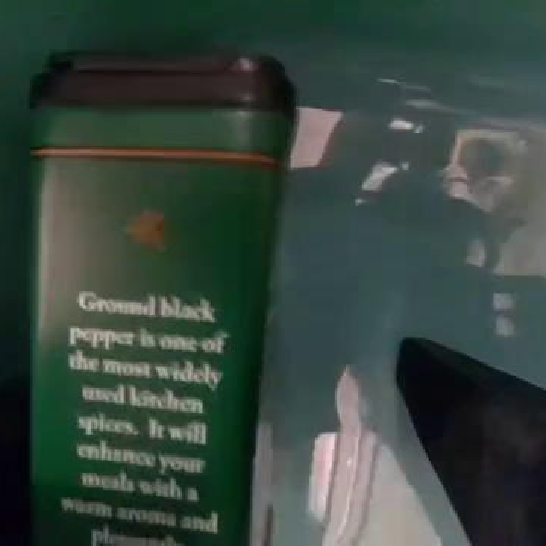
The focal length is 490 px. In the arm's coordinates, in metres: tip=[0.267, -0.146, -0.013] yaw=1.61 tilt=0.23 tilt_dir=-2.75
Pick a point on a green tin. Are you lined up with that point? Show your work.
Green tin: at (160, 304)
Going straight down, the gripper lands at: (261, 363)
Error right in the picture: about -0.012 m
Error up in the picture: about 0.022 m
Picture right, in the arm's axes = (cos(yaw), sin(yaw)) = (cos(1.61), sin(1.61)) = (-0.039, 0.999)
Picture up, in the arm's axes = (-sin(yaw), cos(yaw)) = (-0.999, -0.039)
Move = error right * picture right + error up * picture up = -0.012 * (-0.039, 0.999) + 0.022 * (-0.999, -0.039) = (-0.022, -0.013) m
New position = tip + move = (0.267, -0.146) + (-0.022, -0.013) = (0.245, -0.159) m
Length of the move = sqrt((-0.022)^2 + (-0.013)^2) = 0.026 m
Lined up (within 0.02 m)? 0.026 >= 0.02, so no
